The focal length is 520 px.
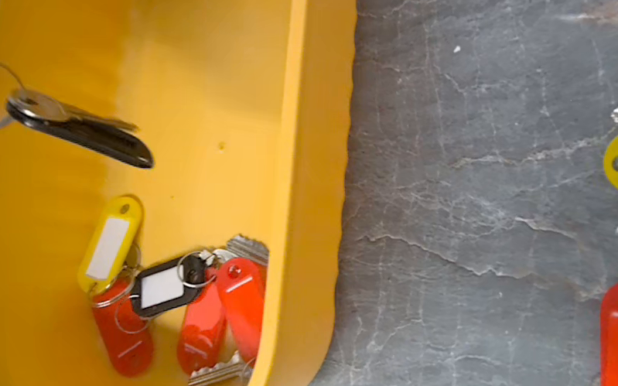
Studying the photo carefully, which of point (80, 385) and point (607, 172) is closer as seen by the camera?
point (607, 172)

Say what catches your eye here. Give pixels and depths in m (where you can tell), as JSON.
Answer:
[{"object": "yellow storage box", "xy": [328, 28], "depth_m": 0.202}, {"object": "black-tagged key", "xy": [80, 129]}]

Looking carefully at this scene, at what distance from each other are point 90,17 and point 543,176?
0.802ft

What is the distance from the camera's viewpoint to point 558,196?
18.7cm

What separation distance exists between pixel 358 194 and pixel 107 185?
0.14 metres

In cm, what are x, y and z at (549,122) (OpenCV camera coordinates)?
(9.6, -2.6, 19.4)

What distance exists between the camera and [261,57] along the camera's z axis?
27.2cm

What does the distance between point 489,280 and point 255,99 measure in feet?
0.47

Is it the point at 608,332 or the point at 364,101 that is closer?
the point at 608,332

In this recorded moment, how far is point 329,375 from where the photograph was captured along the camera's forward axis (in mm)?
225

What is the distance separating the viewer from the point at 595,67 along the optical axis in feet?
0.62

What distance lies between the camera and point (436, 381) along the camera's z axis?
200mm

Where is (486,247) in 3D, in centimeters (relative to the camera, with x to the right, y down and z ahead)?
(7.2, 2.1, 19.9)

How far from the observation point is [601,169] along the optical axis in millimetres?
180

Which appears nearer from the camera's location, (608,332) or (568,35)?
(608,332)

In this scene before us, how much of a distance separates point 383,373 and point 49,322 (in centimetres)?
16.1

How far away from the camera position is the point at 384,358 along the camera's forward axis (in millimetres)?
214

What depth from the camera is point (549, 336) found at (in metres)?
0.18
